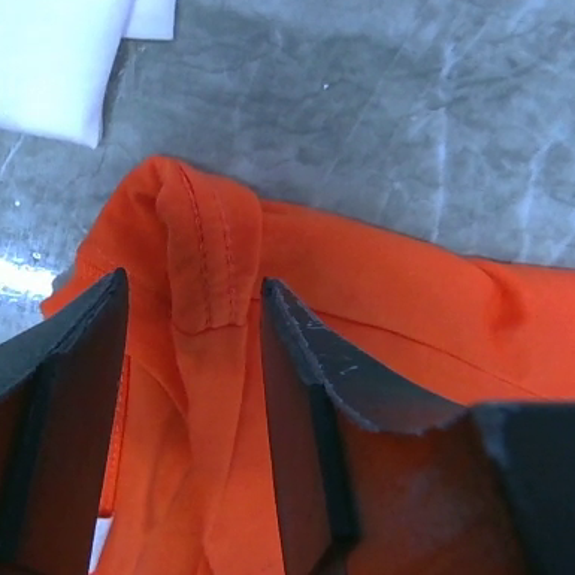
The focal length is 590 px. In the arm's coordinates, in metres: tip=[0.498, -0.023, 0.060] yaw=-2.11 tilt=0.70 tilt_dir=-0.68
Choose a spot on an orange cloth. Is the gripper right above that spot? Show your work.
Orange cloth: at (478, 329)
Going straight down, the gripper lands at: (188, 272)
Error right in the image ≈ 0.098 m
Error up in the image ≈ -0.026 m
Image right, in the arm's axes = (cos(yaw), sin(yaw)) = (cos(-2.11), sin(-2.11)) = (-0.513, -0.858)
Image up, in the arm's axes = (-sin(yaw), cos(yaw)) = (0.858, -0.513)
Move = error right · image right + error up · image up = 0.098 · (-0.513, -0.858) + (-0.026) · (0.858, -0.513) = (-0.073, -0.071) m
Goal = tip + move = (0.498, -0.023) + (-0.073, -0.071) = (0.425, -0.094) m
Distance to move = √((-0.073)² + (-0.071)²) = 0.102 m
Lined up (within 0.02 m)? 0.102 ≥ 0.02, so no
